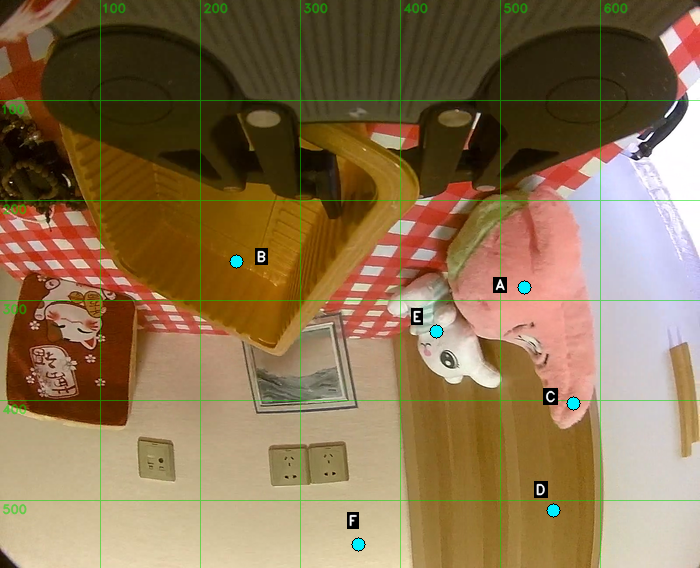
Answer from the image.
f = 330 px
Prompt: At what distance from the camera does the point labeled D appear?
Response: Roughly 28.3 centimeters.

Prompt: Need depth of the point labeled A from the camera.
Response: Roughly 25.9 centimeters.

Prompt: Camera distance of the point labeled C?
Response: Roughly 25.6 centimeters.

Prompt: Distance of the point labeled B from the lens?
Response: Roughly 32.0 centimeters.

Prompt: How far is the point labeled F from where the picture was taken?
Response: Roughly 58.2 centimeters.

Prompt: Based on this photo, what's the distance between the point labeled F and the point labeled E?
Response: Roughly 55.4 centimeters.

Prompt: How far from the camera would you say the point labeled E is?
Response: Roughly 44.1 centimeters.

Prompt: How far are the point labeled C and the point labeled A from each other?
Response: Roughly 13.2 centimeters.

